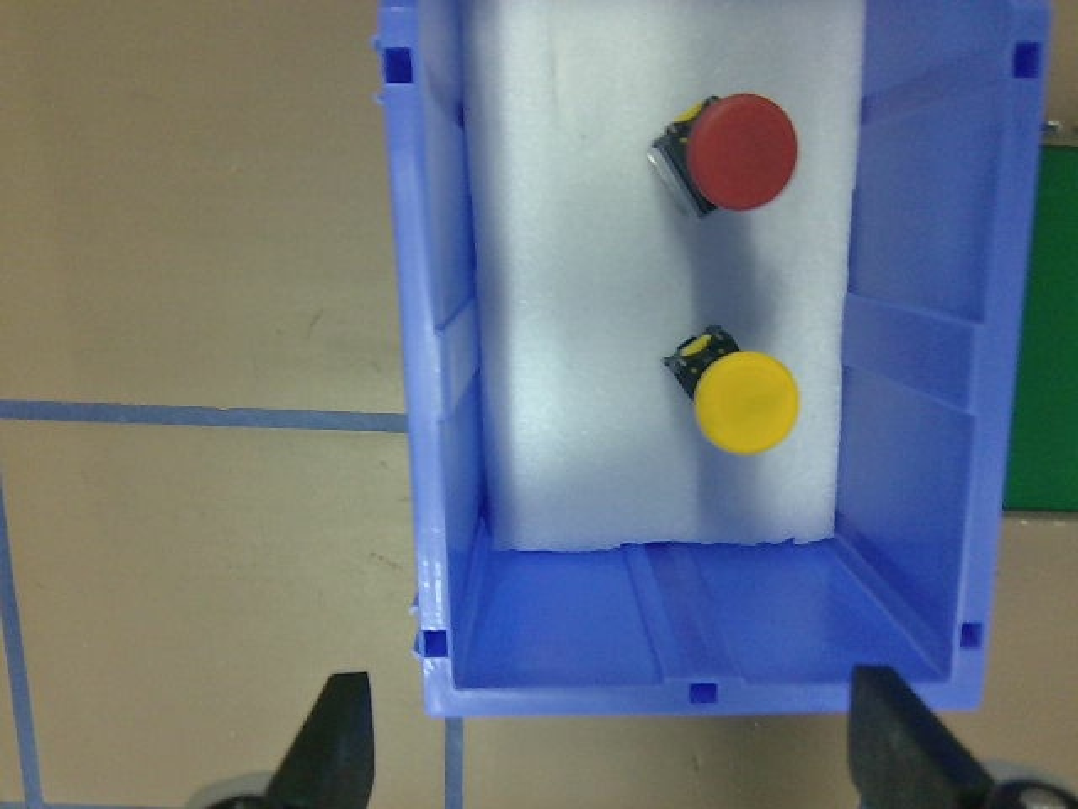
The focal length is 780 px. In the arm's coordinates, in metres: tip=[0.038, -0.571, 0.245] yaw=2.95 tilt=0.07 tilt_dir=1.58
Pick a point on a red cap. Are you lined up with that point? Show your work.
Red cap: at (743, 139)
Where the gripper would land: (566, 450)
Offset right in the picture ≈ 0.060 m
Offset up in the picture ≈ 0.127 m
Picture right, in the arm's axes = (cos(yaw), sin(yaw)) = (cos(2.95), sin(2.95)) = (-0.982, 0.190)
Picture up, in the arm's axes = (-sin(yaw), cos(yaw)) = (-0.190, -0.982)
Move = offset right × picture right + offset up × picture up = 0.060 × (-0.982, 0.190) + 0.127 × (-0.190, -0.982) = (-0.083, -0.113) m
Target = tip + move = (0.038, -0.571) + (-0.083, -0.113) = (-0.045, -0.684) m
Length of the move = √((-0.083)² + (-0.113)²) = 0.140 m
Lined up (within 0.02 m)? 0.140 ≥ 0.02, so no
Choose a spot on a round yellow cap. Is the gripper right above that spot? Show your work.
Round yellow cap: at (747, 403)
Where the gripper would land: (566, 450)
Offset right in the picture ≈ 0.064 m
Offset up in the picture ≈ 0.035 m
Picture right, in the arm's axes = (cos(yaw), sin(yaw)) = (cos(2.95), sin(2.95)) = (-0.982, 0.190)
Picture up, in the arm's axes = (-sin(yaw), cos(yaw)) = (-0.190, -0.982)
Move = offset right × picture right + offset up × picture up = 0.064 × (-0.982, 0.190) + 0.035 × (-0.190, -0.982) = (-0.069, -0.022) m
Target = tip + move = (0.038, -0.571) + (-0.069, -0.022) = (-0.031, -0.593) m
Length of the move = √((-0.069)² + (-0.022)²) = 0.072 m
Lined up (within 0.02 m)? 0.072 ≥ 0.02, so no
